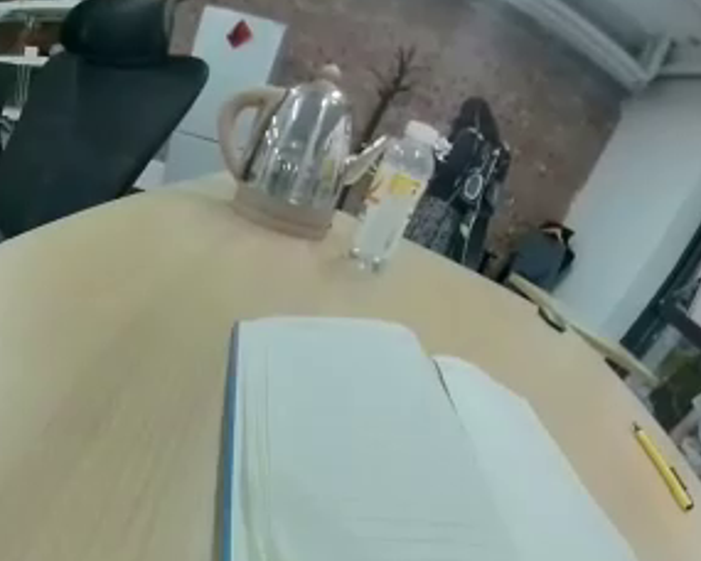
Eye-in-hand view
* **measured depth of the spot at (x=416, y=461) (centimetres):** 18.1
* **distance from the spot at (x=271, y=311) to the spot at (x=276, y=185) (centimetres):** 28.6
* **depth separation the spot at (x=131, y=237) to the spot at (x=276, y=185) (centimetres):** 19.8
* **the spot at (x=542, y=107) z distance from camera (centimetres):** 301.8
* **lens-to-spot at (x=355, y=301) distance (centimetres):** 39.5
